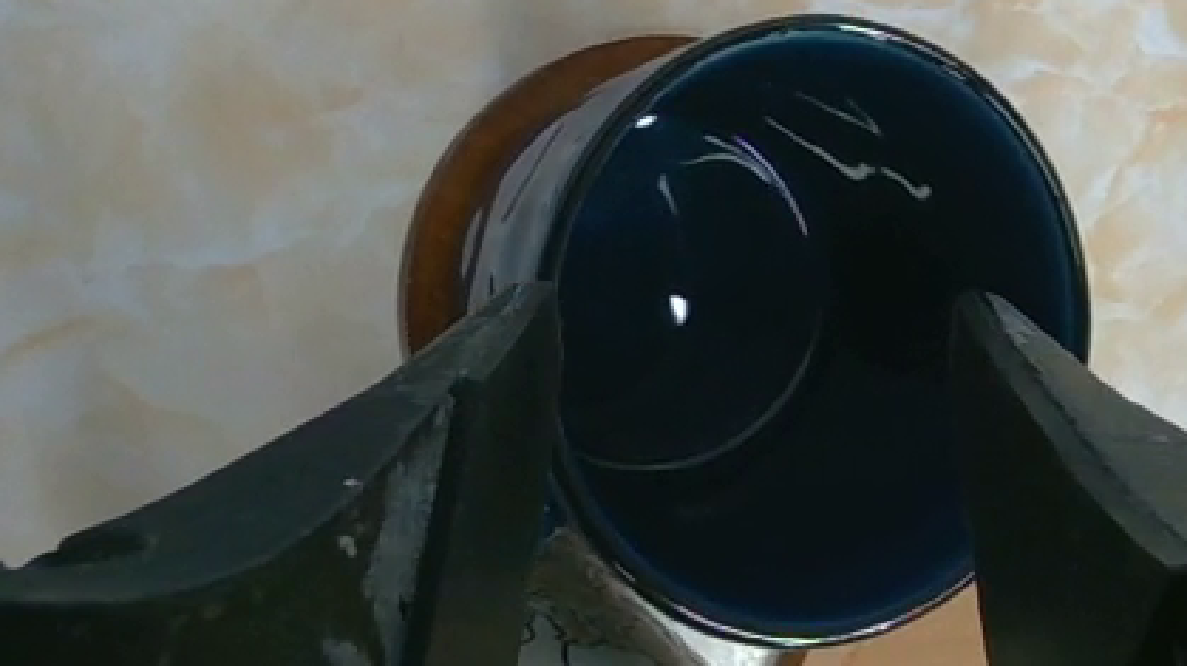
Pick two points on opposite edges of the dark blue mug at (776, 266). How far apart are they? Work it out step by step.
Physical span ≈ 8.8 cm
Edges: (683, 53), (926, 608)
Apparent span = √((926 - 683)² + (608 - 53)²) = 606 px
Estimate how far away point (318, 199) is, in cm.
23.7
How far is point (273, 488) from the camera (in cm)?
8.5
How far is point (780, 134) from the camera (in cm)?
23.6
